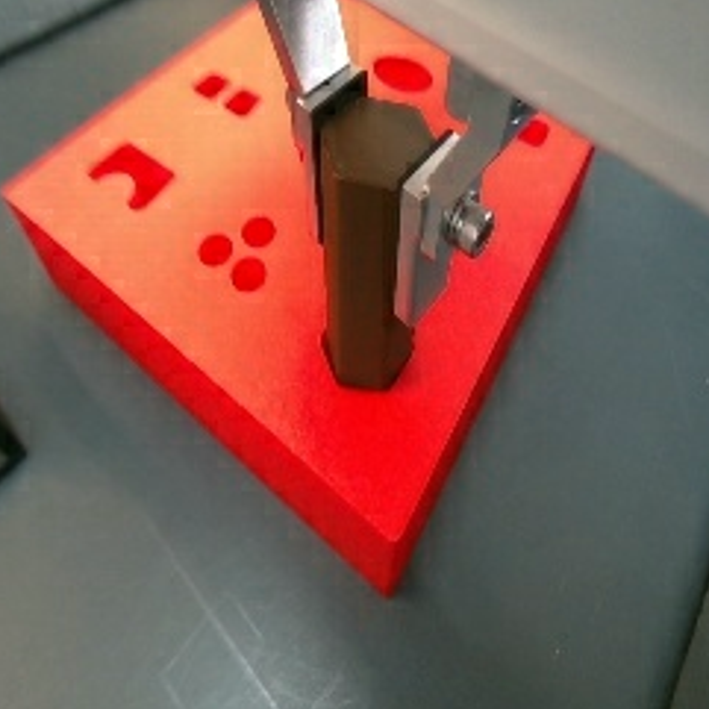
Question: Find the depth of the spot at [616, 298].
A: 6.2 cm
B: 25.8 cm
C: 3.0 cm
D: 12.6 cm
Answer: B

Question: Report the depth value at the spot at [33, 428].
A: 22.3 cm
B: 42.8 cm
Answer: A

Question: Is it more than 40 cm from the camera to the spot at [475, 619]?
A: Yes
B: No
Answer: B

Question: Between the spot at [33, 428] and the spot at [616, 298], what's the distance?
A: 9.8 cm
B: 31.1 cm
C: 55.5 cm
D: 17.5 cm
Answer: B

Question: what depth is the spot at [51, 578] at
A: 35.0 cm
B: 64.8 cm
C: 19.0 cm
D: 10.3 cm
Answer: C

Question: Depth estimate for the spot at [528, 257], please.
A: 21.4 cm
B: 13.1 cm
Answer: A

Question: Is the spot at [204, 119] located more distant from the camera compared to the spot at [419, 127]?
A: No
B: Yes
Answer: B

